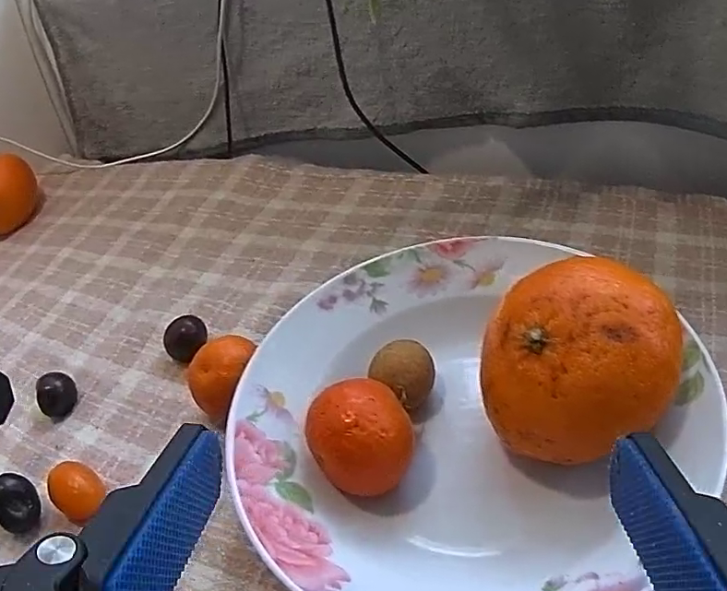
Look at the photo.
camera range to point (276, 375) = 22.2 centimeters
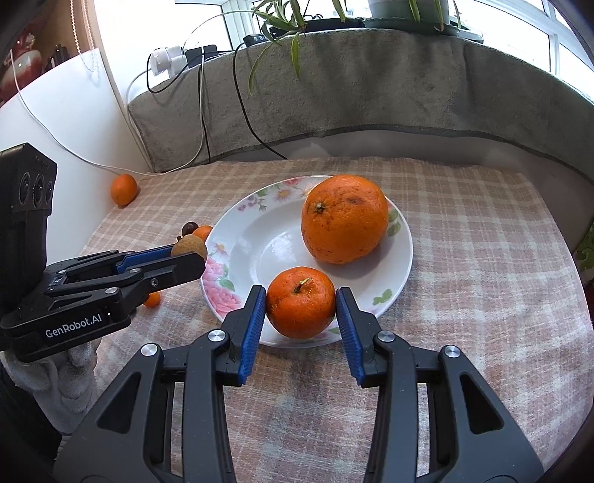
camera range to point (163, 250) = 15.0 centimeters
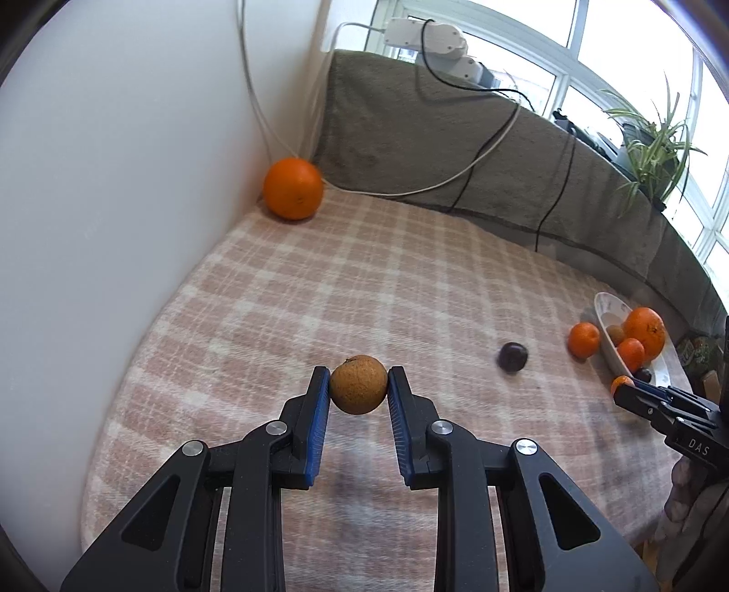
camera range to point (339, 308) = 20.4 centimeters
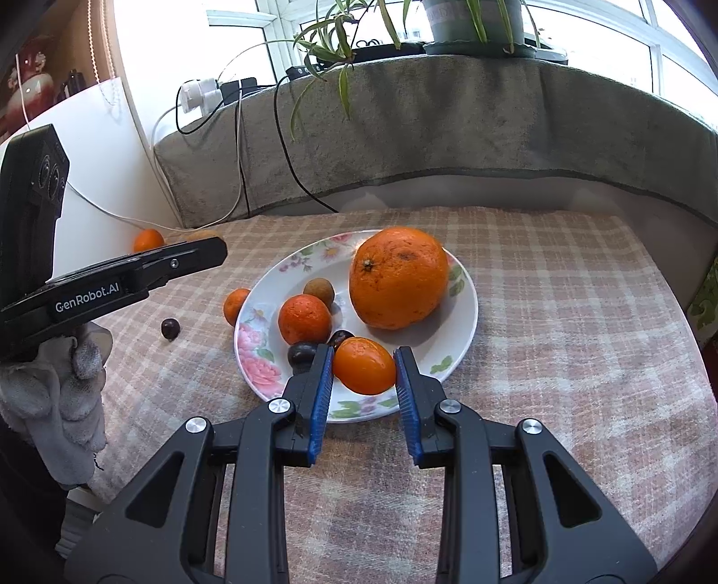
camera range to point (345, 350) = 11.4 centimeters
